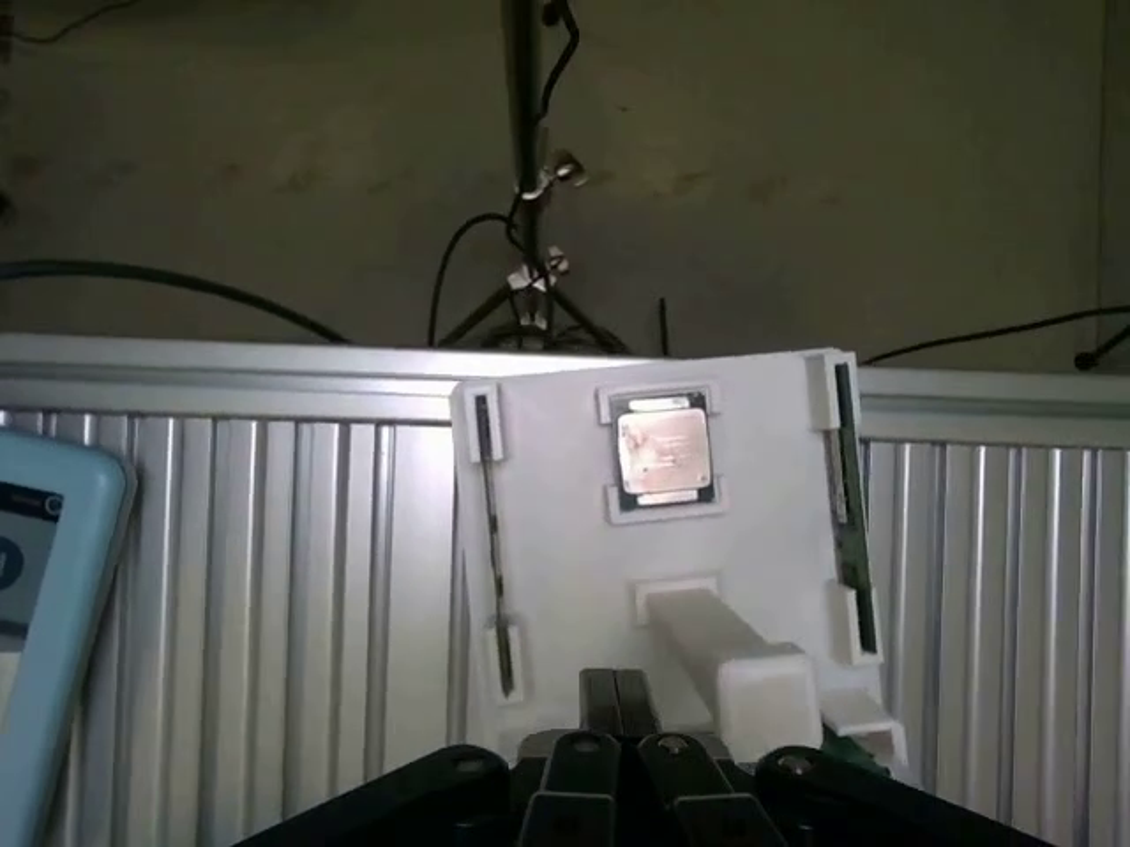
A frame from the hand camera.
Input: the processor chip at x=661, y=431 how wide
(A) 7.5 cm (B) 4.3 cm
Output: B
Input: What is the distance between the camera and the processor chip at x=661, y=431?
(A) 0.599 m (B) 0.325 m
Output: B
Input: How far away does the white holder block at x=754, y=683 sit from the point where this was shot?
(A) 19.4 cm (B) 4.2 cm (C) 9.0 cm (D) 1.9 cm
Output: A
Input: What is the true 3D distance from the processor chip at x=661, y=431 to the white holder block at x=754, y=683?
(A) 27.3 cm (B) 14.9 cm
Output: B
